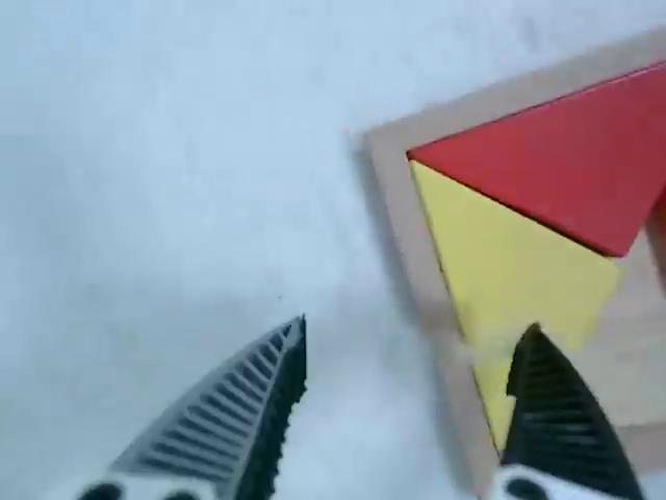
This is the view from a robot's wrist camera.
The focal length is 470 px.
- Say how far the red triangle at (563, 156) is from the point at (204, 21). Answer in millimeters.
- The straight-line distance between the red triangle at (563, 156) and the point at (204, 21) is 116 mm.
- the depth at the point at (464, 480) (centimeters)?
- The distance between the lens and the point at (464, 480) is 14.6 cm.
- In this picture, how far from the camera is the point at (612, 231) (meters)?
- Relative to the camera, the point at (612, 231) sits at a depth of 0.131 m.
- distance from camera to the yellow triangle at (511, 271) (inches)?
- The estimated depth of the yellow triangle at (511, 271) from the camera is 5.3 in.
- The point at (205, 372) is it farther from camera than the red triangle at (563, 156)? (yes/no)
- yes
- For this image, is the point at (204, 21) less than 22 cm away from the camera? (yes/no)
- yes
